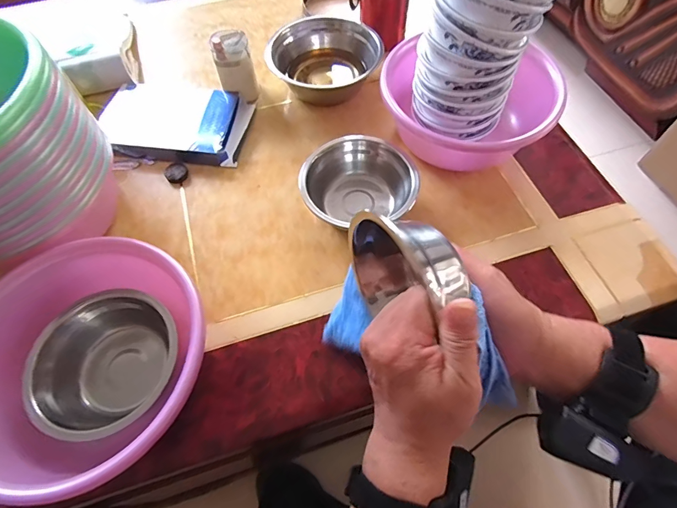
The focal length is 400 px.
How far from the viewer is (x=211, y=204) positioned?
0.51 meters

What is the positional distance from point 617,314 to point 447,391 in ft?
1.01

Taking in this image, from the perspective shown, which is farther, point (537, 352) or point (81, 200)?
point (81, 200)

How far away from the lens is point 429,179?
51.7cm

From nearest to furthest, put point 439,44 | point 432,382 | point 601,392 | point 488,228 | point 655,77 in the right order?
point 432,382 → point 601,392 → point 439,44 → point 488,228 → point 655,77

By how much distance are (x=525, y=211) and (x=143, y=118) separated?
57.3 centimetres

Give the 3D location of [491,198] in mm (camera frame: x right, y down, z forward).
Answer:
(195, -71, 504)

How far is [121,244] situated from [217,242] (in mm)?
118

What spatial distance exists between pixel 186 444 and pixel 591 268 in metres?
0.47

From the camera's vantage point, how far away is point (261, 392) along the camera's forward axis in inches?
15.52

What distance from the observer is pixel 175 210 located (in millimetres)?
511

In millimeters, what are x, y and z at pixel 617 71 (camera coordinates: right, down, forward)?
(878, -574, 1244)

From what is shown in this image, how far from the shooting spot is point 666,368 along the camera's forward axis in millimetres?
276

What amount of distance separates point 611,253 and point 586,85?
1205 millimetres

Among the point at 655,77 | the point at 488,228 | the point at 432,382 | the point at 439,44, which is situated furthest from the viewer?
the point at 655,77

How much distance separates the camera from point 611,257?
463 mm

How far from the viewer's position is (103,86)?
2.003 ft

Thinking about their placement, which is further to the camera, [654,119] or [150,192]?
[654,119]

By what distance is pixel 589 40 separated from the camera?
1.33 m

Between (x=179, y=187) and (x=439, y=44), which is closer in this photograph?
(x=439, y=44)

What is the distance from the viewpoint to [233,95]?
58.3 centimetres

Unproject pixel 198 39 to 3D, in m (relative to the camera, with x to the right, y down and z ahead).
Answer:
(-0.252, -0.385, 0.711)

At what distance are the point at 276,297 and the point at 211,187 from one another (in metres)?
0.19
